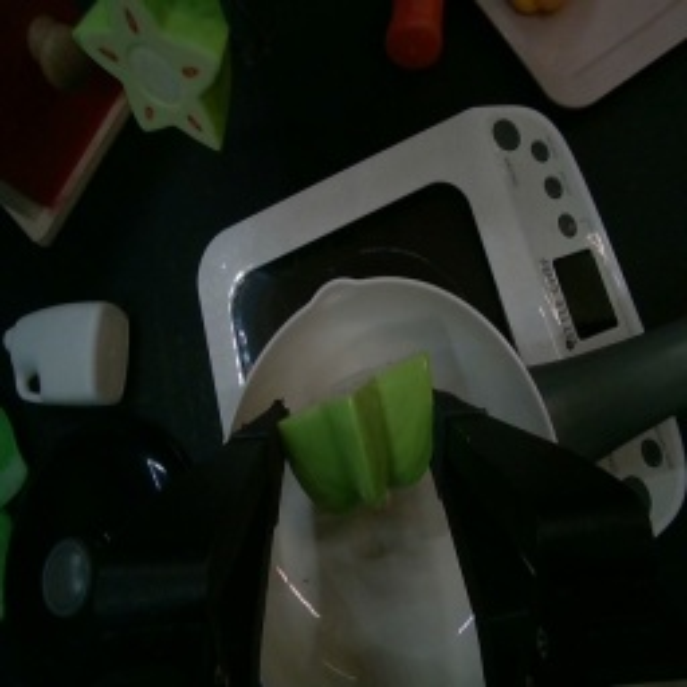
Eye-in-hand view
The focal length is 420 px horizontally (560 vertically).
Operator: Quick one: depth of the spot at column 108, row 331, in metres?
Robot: 0.208 m
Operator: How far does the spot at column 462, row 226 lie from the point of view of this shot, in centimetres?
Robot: 18.3 cm
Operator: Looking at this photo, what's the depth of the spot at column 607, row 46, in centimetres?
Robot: 20.5 cm
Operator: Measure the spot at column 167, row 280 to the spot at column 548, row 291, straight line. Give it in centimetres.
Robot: 18.7 cm
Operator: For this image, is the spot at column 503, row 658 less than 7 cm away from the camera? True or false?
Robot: false
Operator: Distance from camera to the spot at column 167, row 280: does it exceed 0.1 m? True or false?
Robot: true
